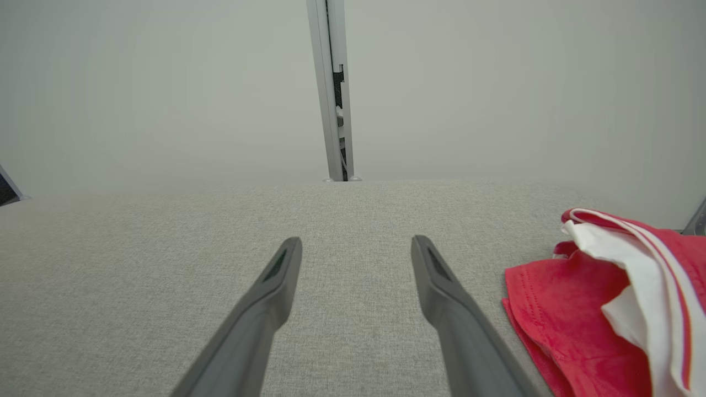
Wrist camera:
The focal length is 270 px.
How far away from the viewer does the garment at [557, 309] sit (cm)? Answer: I'd estimate 17.8 cm.
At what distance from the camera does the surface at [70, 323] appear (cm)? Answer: Around 21.9 cm.
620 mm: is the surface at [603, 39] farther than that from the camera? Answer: no
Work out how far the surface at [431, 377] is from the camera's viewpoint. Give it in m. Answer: Close to 0.168 m.
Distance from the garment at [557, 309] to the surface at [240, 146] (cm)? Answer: I get 49.4 cm.
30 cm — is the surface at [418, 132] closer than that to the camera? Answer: no
